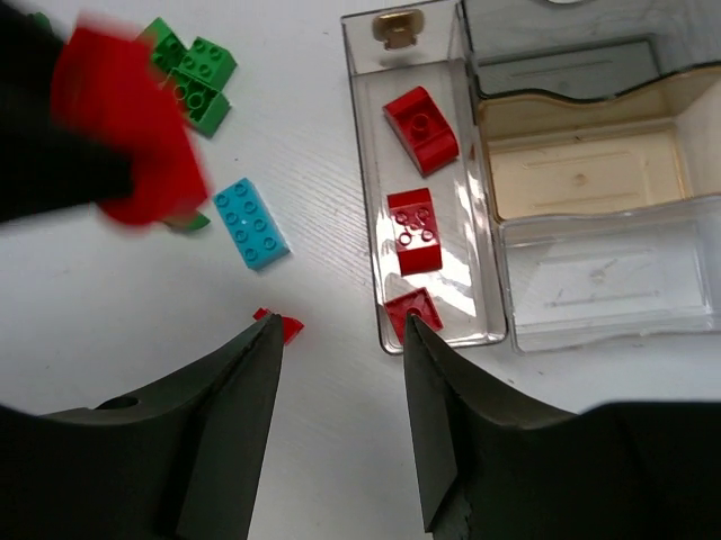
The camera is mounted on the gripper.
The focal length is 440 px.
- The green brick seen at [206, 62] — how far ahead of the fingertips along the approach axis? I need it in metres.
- 0.273 m
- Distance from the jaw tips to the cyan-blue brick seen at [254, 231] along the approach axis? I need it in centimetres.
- 15.2 cm
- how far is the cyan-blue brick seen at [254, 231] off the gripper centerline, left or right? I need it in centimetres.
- 7.4 cm to the left
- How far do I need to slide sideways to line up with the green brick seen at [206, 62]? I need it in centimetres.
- 11.9 cm to the left
